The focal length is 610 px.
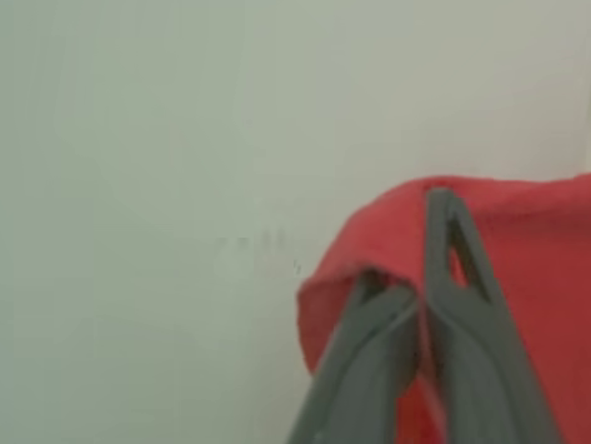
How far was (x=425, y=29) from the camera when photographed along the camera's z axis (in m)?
0.18

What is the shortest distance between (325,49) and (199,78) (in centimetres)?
3.8

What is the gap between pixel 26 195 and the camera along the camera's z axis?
182 millimetres

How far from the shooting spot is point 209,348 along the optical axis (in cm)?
19.9

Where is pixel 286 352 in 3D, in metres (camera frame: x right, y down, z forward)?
(-0.002, 0.043, 0.204)

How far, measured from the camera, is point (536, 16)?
18.8 centimetres

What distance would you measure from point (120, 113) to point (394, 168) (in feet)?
0.27

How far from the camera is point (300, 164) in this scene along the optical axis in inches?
7.40

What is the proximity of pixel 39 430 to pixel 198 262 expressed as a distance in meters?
0.07

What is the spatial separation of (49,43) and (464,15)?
5.18 inches

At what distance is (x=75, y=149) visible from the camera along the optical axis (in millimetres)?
182

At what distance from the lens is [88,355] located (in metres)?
0.19

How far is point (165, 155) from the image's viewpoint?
18.1 centimetres

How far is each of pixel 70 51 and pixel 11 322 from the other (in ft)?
0.27

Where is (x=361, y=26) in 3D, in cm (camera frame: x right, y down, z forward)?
(2.0, -6.0, 18.2)

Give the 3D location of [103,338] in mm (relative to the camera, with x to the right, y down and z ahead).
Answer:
(-55, 34, 192)

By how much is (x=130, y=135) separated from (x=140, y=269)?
0.04 metres

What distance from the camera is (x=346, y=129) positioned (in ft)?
0.61
